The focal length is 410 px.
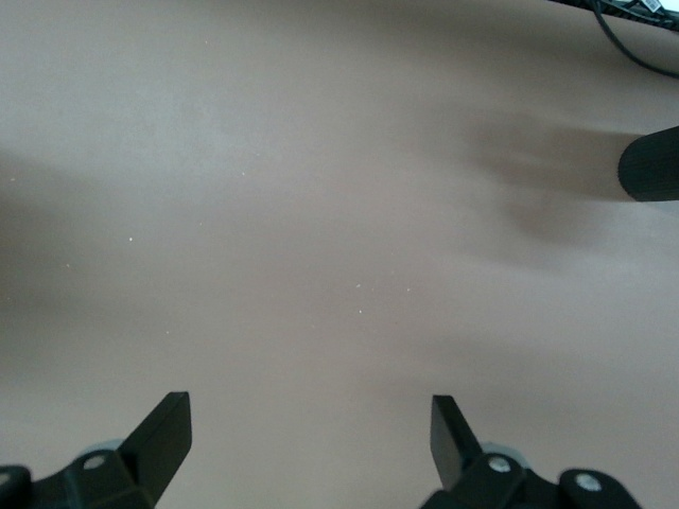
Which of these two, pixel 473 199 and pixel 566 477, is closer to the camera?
pixel 566 477

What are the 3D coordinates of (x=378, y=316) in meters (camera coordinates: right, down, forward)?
(0.053, 0.090, 0.611)

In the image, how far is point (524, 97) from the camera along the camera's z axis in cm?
58.1

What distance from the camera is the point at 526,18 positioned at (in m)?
0.571

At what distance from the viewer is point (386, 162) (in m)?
0.590

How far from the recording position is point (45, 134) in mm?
585

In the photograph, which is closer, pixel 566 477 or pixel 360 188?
pixel 566 477

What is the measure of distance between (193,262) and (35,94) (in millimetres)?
325

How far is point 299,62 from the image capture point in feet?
1.891

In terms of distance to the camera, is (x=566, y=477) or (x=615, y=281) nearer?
(x=566, y=477)

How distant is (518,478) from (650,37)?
2.341 ft

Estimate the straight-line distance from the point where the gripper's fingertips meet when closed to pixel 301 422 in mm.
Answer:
505

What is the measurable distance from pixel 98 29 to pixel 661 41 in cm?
79.2

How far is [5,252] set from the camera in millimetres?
601

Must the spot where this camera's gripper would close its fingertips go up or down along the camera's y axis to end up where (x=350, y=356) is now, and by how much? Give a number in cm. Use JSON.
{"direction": "down", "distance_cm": 9.1}

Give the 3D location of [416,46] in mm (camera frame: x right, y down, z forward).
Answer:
(105, -296, 575)

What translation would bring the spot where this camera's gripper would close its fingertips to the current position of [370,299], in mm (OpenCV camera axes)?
(53, 4, 444)

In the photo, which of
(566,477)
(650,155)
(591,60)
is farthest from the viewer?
(591,60)

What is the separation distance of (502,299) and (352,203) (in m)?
0.264

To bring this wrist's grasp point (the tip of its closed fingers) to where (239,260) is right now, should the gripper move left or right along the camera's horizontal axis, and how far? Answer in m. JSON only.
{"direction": "left", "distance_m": 0.140}

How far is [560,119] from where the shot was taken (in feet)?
1.916

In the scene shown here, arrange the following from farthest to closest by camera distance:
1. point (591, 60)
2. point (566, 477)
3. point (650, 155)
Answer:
1. point (591, 60)
2. point (650, 155)
3. point (566, 477)

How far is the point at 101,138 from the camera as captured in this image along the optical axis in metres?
0.586

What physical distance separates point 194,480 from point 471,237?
56.7 centimetres

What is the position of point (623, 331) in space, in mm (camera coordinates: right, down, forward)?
(424, 114, 613)

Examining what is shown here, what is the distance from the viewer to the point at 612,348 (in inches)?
24.24

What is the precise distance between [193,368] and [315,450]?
225 mm
